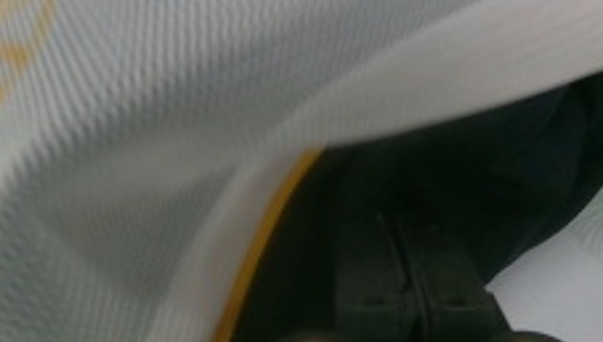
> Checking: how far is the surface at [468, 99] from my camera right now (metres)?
0.088 m
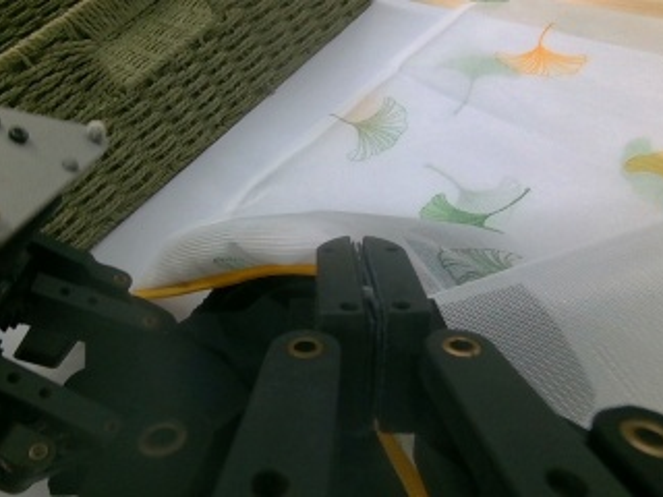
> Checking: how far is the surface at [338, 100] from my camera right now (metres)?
0.330 m
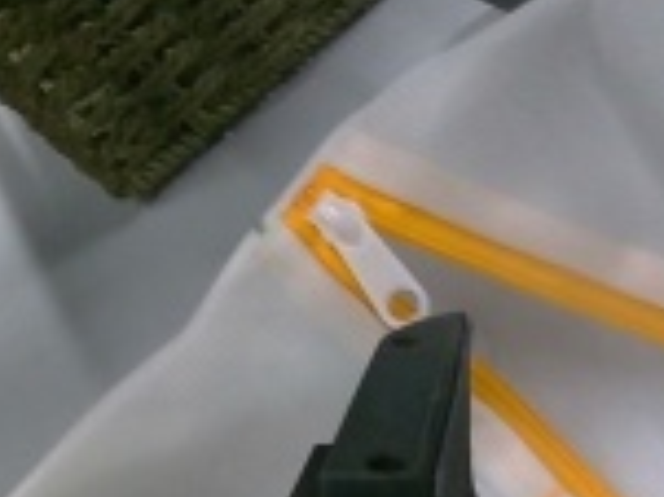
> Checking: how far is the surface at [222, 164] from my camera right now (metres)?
0.291 m
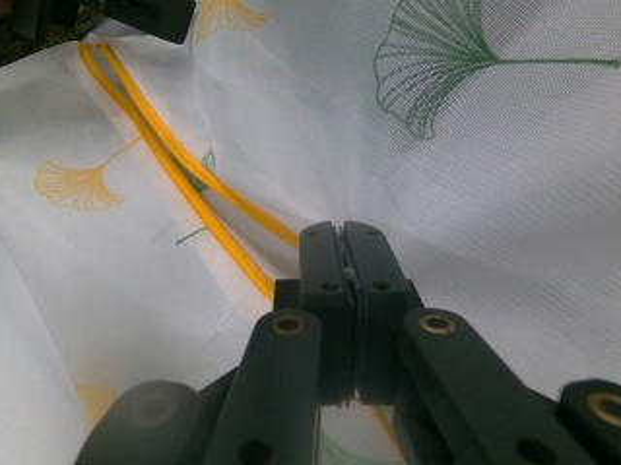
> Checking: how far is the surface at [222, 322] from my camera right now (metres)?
0.170 m
